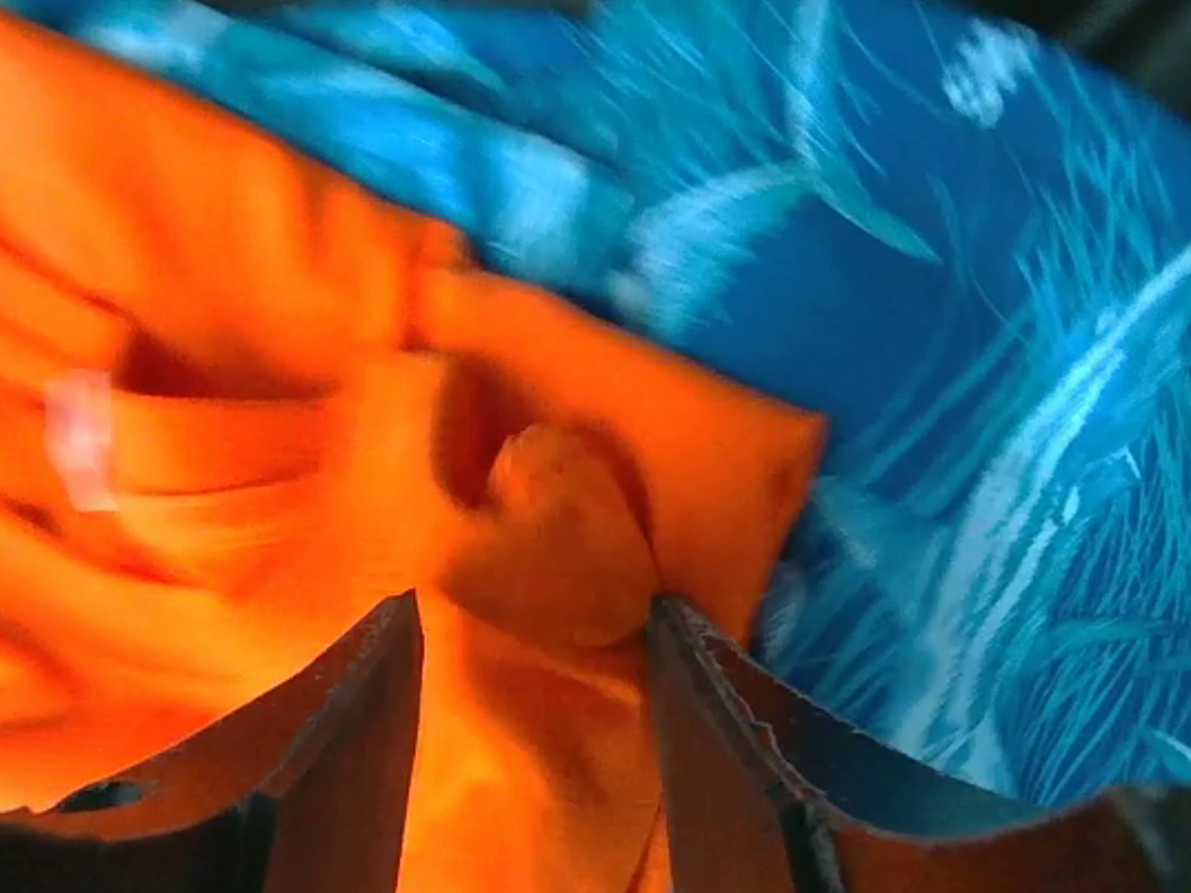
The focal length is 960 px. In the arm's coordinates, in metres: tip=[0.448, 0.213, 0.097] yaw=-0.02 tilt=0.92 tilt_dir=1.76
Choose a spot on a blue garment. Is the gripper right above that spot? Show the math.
Blue garment: at (1132, 574)
Where the gripper would land: (538, 610)
Offset right in the image ≈ 0.083 m
Offset up in the image ≈ 0.007 m
Image right, in the arm's axes = (cos(yaw), sin(yaw)) = (cos(-0.02), sin(-0.02)) = (1.000, -0.020)
Image up, in the arm's axes = (-sin(yaw), cos(yaw)) = (0.020, 1.000)
Move = offset right * image right + offset up * image up = 0.083 * (1.000, -0.020) + 0.007 * (0.020, 1.000) = (0.083, 0.005) m
New position = tip + move = (0.448, 0.213) + (0.083, 0.005) = (0.531, 0.218) m
Distance to move = sqrt(0.083^2 + 0.005^2) = 0.083 m
Lined up (within 0.02 m)? 0.083 >= 0.02, so no
